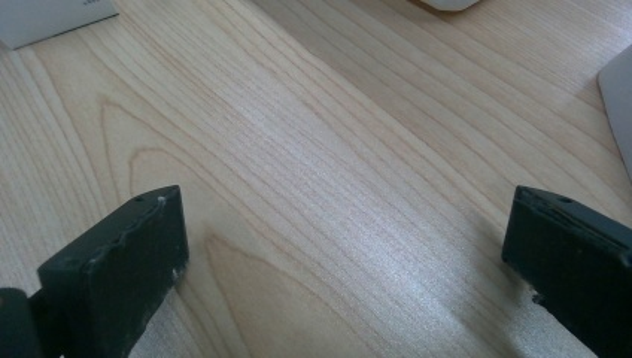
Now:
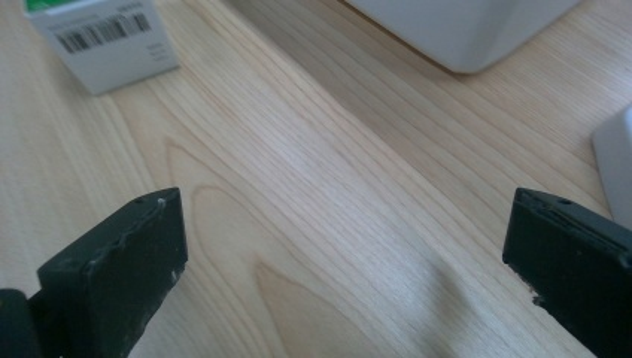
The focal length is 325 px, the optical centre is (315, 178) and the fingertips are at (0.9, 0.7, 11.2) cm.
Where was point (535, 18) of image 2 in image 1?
out of view
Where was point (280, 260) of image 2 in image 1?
[235, 230]
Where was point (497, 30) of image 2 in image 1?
out of view
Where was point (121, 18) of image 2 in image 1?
out of view
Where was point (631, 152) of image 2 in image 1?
out of view
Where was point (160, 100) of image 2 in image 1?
[93, 52]
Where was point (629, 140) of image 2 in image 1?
out of view
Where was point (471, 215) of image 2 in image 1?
[463, 169]
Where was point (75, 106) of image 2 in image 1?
out of view
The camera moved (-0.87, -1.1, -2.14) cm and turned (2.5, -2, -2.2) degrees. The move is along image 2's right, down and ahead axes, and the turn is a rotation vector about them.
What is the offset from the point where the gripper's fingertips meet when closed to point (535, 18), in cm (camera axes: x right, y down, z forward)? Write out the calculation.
In image 1: out of view, so can't triangulate
Depth by eye ≈ 15.1 cm
Right of the camera ≈ 10.4 cm
Down from the camera ≈ -7.5 cm
From the fingertips = (right, down, depth) − fingertips = (10.4, -7.5, 15.1) − (0.9, 0.7, 11.2) = (9.5, -8.2, 3.9) cm
If I closed now, would that point be between the fingertips? no
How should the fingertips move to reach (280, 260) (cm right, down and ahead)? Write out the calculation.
In image 1: (235, 230)
Lens distortion: small
With the camera's turn undone = (235, 230) rotated by (-2.5, 2, 2.2) degrees = (244, 241)
Disparity in x = 244 − 280 = -36 px
Pixels from centre = 244 − 315 = -71 px
Depth = (focal length × move right − pixels from centre × move ahead) / disparity = (325 × (-0.87) − (-71) × (-2.14)) / (-36) = (-282.75 − 151.94) / (-36) = -434.69 / (-36) = 12.1 cm
Right of the camera = (x − centre x) × depth / focal length = (280 − 315) × 12.1 / 325 = -1.3 cm
Down from the camera = (y − centre y) × depth / focal length = (260 − 178) × 12.1 / 325 = 3.1 cm
From the fingertips = (right, down, depth) − fingertips = (-1.3, 3.1, 12.1) − (0.9, 0.7, 11.2) = (-2.2, 2.4, 0.9) cm
If I closed now, would that point be between the fingertips? no
